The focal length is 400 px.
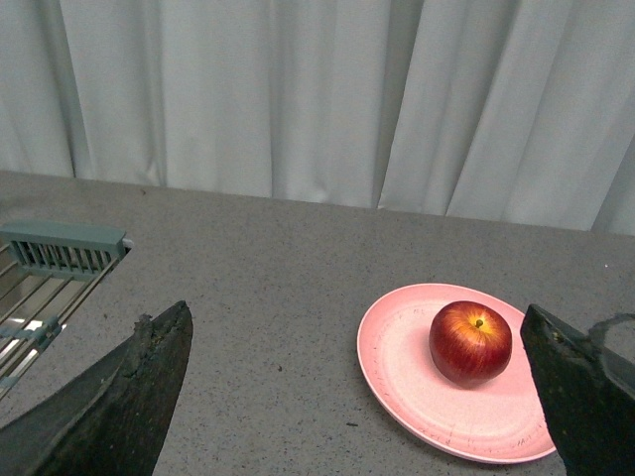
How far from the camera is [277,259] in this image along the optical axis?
595mm

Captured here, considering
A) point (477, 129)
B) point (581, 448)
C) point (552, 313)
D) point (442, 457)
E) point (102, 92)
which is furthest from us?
point (102, 92)

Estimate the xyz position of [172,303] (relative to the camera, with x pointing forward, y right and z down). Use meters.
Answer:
(0.504, -0.185, 0.077)

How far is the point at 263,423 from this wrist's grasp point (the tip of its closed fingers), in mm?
316

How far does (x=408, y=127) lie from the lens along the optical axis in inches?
25.41

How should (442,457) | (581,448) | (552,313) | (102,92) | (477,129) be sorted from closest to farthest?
1. (581,448)
2. (442,457)
3. (552,313)
4. (477,129)
5. (102,92)

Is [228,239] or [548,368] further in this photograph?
[228,239]

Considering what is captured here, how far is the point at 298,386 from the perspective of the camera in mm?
410

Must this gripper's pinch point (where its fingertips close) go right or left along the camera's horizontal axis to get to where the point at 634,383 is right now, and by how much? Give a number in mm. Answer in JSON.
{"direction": "right", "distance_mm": 47}

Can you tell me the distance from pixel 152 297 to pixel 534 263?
22.46 inches

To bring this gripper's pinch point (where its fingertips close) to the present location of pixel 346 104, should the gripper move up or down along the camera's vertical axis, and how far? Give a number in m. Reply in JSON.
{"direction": "up", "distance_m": 0.247}

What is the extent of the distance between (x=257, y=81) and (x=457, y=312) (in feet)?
1.561

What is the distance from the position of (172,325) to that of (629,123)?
758 mm

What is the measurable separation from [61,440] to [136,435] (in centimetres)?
1.8

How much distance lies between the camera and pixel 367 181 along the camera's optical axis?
2.365ft

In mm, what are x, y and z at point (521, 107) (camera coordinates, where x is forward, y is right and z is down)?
(602, 313, -209)

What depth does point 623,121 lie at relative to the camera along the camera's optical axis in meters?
0.605

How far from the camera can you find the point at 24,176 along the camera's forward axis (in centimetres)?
78.8

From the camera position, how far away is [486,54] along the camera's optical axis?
58.8cm

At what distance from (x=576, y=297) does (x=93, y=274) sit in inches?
28.85

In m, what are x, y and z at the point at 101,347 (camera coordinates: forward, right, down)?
(0.441, -0.242, 0.117)

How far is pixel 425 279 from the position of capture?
0.573m

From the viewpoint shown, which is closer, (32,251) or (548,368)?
(548,368)

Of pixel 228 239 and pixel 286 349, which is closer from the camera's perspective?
pixel 286 349

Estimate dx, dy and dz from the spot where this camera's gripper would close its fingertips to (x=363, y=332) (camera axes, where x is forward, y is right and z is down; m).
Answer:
(0.340, 0.042, 0.081)

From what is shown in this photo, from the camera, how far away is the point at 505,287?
56.7 centimetres

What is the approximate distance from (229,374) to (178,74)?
49.9cm
